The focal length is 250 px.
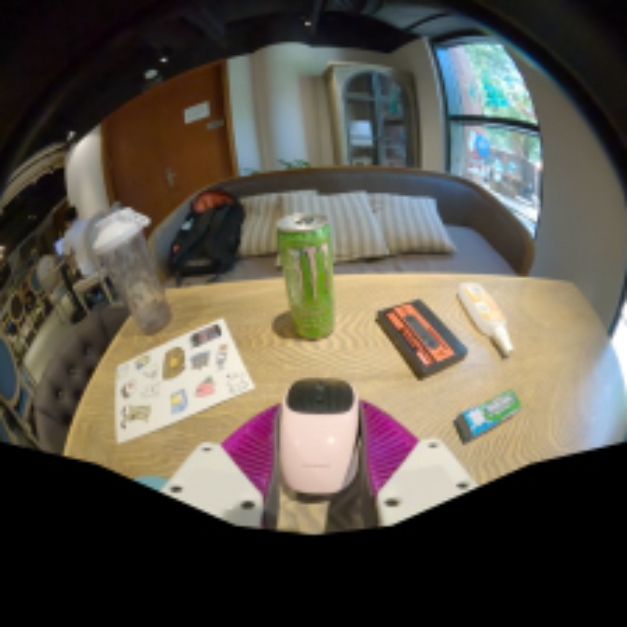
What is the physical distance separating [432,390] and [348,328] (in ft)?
0.463

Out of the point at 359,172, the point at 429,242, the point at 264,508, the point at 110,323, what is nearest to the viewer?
the point at 264,508

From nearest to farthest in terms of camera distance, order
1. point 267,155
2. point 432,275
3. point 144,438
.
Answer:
point 144,438 → point 432,275 → point 267,155

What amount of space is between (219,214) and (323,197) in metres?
0.537

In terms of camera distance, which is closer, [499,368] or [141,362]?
[499,368]

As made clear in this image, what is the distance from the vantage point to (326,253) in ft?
0.837

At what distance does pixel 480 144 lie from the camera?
4.018 ft

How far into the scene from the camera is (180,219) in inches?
44.06

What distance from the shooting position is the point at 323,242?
247 millimetres

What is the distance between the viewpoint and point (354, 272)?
2.884ft

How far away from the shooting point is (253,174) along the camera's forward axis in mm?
1262

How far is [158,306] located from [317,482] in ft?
1.197

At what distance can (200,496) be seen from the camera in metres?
0.060

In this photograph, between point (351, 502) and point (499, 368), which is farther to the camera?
point (499, 368)

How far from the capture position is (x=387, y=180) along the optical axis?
1.146m

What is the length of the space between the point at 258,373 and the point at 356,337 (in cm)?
13.5

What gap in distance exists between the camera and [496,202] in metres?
0.876

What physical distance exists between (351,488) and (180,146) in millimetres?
3250

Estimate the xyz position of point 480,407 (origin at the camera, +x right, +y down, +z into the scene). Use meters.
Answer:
(0.170, 0.097, 0.193)

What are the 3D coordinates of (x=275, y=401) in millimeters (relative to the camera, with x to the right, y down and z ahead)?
(-42, 97, 253)

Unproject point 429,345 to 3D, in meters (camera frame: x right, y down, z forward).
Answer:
(0.142, 0.040, 0.276)

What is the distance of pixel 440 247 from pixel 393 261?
24.3 cm
